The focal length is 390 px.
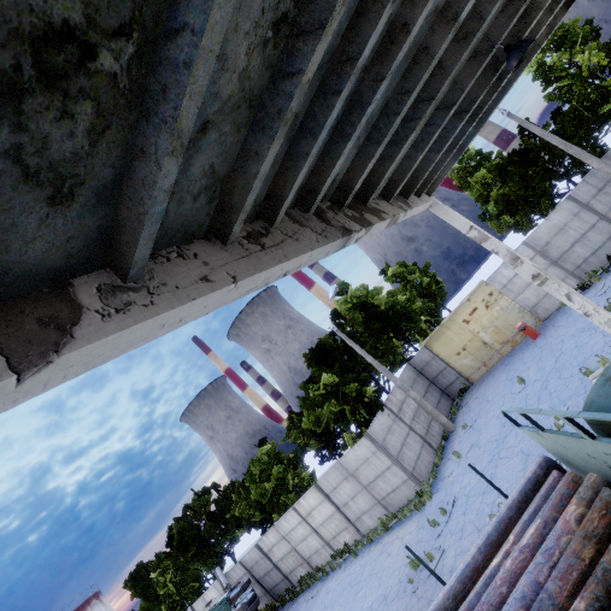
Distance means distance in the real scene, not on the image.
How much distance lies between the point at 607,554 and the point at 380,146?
5.36m

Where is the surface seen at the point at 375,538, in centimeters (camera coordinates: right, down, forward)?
(354, 1200, 2137)

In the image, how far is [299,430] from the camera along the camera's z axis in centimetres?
2607

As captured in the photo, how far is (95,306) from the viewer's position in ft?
8.24

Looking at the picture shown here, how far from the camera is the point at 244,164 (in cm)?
346

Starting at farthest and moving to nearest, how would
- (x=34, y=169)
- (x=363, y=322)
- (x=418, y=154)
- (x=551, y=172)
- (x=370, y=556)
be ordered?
(x=363, y=322)
(x=551, y=172)
(x=370, y=556)
(x=418, y=154)
(x=34, y=169)

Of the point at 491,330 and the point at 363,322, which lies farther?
the point at 363,322

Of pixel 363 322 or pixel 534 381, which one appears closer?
pixel 534 381

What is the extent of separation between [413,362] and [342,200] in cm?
2278

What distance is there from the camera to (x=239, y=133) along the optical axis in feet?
10.7

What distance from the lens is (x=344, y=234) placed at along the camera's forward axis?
5707 millimetres

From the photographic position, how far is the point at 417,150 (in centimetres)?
778

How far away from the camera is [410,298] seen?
30639 mm

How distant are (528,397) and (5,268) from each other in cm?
1971

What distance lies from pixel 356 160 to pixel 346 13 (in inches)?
110

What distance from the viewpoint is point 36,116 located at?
1.71 meters

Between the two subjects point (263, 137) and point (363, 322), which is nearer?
point (263, 137)

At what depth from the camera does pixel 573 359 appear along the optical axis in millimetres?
16684

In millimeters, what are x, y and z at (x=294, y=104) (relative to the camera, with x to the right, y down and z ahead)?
(-97, -1701, 3126)

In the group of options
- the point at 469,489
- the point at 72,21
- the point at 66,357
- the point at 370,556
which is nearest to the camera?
the point at 72,21

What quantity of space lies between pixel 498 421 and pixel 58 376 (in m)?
19.9

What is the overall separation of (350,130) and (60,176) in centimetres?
387

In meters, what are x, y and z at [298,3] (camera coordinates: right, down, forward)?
(-0.06, -2.30, 2.76)
